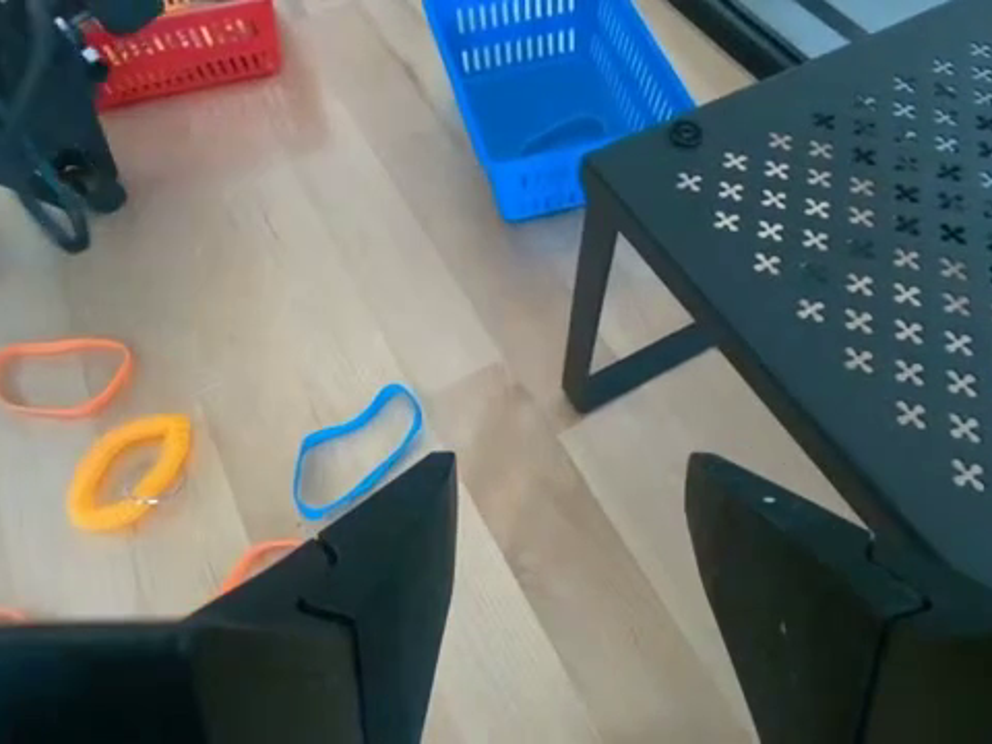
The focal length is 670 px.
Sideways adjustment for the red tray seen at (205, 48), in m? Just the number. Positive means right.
-0.205
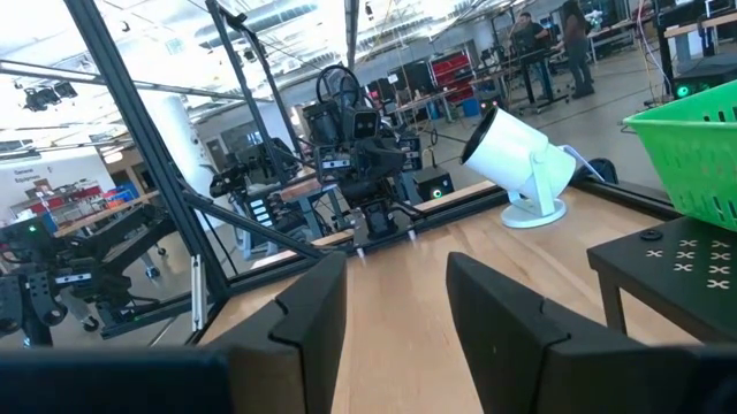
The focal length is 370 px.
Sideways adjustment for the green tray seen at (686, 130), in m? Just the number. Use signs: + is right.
0.134
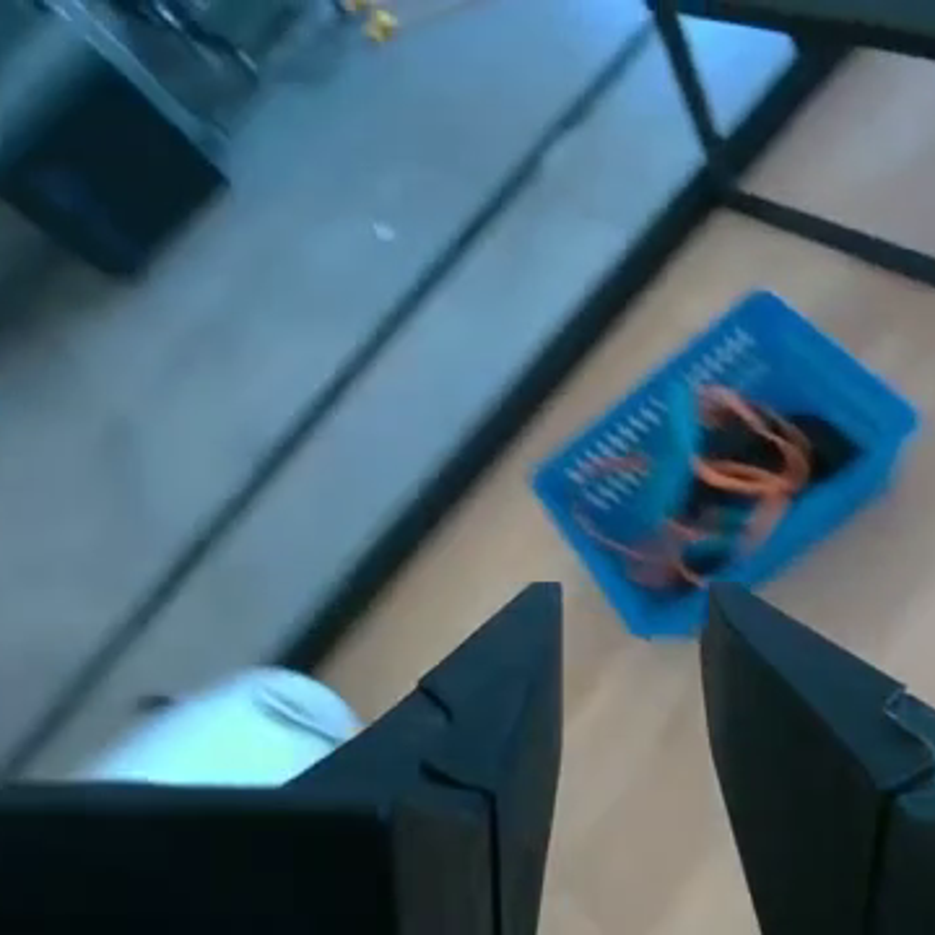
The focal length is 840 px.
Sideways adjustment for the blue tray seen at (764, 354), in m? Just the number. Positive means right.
0.100
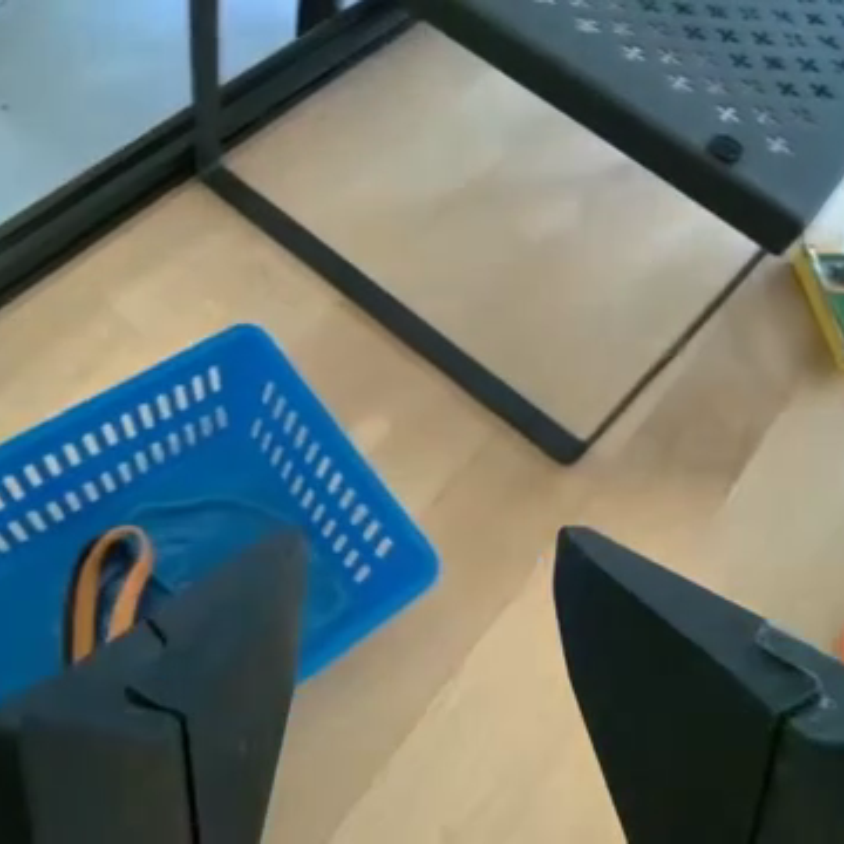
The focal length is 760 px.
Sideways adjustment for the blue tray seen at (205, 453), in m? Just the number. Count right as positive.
-0.071
